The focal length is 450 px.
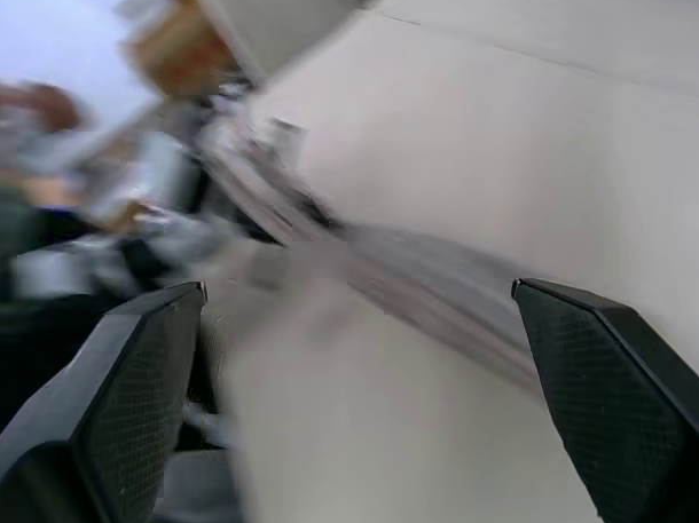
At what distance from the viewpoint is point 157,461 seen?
2.91 inches

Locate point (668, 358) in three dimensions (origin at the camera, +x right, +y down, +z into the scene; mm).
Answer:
(46, 14, 65)

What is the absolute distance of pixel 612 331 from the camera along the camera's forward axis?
2.75 inches

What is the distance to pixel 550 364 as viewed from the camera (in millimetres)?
88

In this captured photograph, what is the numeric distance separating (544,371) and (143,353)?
75mm

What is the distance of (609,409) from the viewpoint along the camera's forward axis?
6.9 cm

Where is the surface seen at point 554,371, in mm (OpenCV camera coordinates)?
(39, 21, 87)

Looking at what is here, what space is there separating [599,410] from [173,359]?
74 millimetres

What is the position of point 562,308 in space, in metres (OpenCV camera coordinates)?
(0.039, 0.009, 0.084)

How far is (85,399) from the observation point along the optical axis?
57 mm

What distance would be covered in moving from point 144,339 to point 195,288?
0.029 metres

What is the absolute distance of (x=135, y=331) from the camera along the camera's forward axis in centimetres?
7.0

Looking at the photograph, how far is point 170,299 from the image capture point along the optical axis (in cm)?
8.8

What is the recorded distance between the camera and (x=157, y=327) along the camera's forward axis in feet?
0.250

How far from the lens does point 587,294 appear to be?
8.7cm
